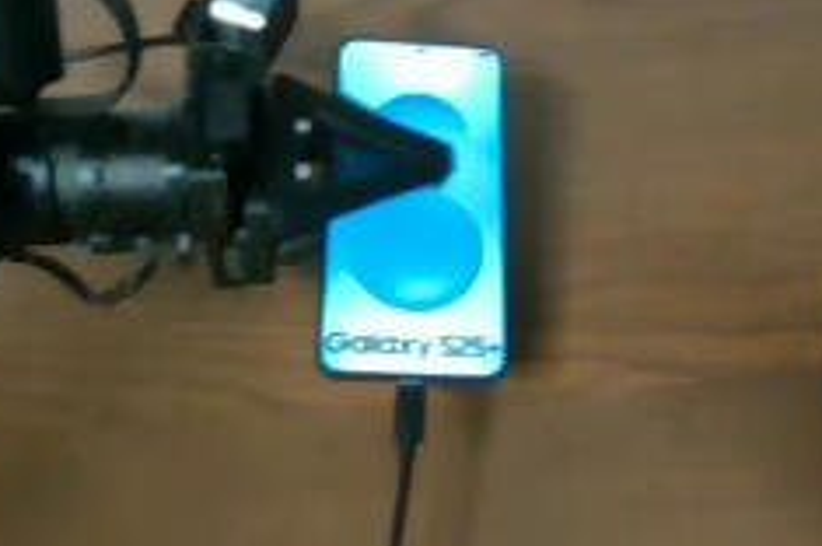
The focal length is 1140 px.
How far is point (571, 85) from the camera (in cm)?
60.1
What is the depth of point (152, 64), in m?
0.66
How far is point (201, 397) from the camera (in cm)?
54.2
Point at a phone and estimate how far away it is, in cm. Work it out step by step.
Position in the image: (417, 246)
Endpoints: (358, 210), (505, 210)
Span in pixels = 505 - 358 = 147 px
Real span ≈ 6.2 cm
Distance = focal length · real span / span in pixels = 1140 · 6.2 / 147 = 48.1 cm
